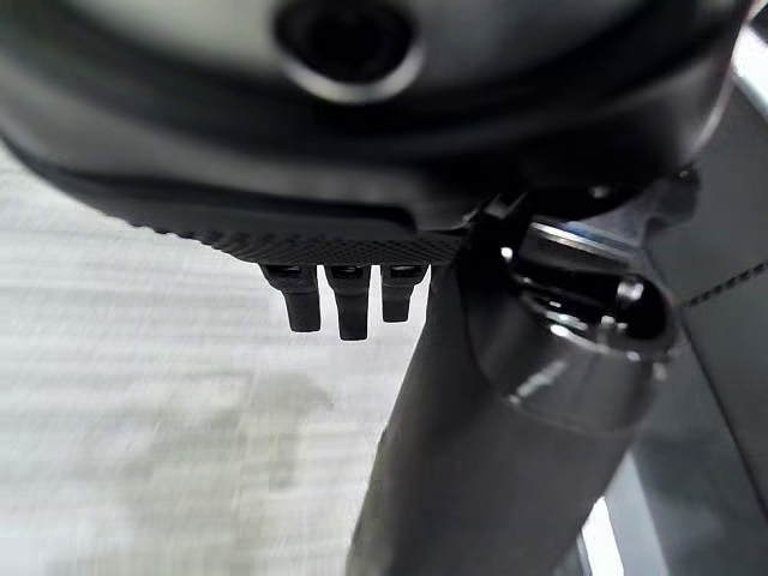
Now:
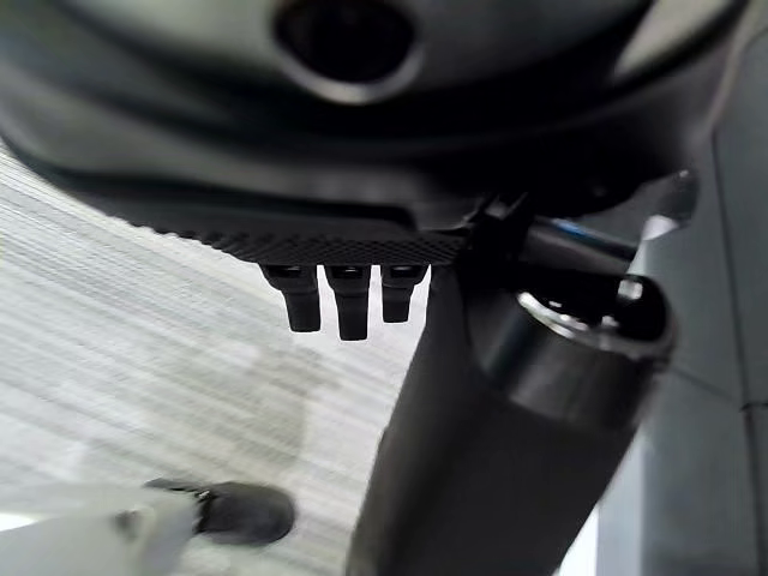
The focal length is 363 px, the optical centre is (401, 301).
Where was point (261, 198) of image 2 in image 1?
on the gripper
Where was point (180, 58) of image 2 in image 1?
on the gripper
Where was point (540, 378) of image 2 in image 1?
moved
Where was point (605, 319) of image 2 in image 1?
on the gripper
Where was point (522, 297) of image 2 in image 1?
moved
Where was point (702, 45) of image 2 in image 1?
on the gripper
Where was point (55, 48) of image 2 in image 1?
on the gripper
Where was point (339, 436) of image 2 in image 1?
hidden
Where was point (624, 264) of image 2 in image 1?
on the gripper
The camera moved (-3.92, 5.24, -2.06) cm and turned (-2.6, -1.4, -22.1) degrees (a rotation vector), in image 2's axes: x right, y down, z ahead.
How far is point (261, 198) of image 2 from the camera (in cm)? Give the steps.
Same point in image 1: it moves with the camera, so can't triangulate
Depth by eye ~ 6.3 cm
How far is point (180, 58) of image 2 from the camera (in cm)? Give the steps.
Same point in image 1: it moves with the camera, so can't triangulate
Depth by eye ~ 4.5 cm
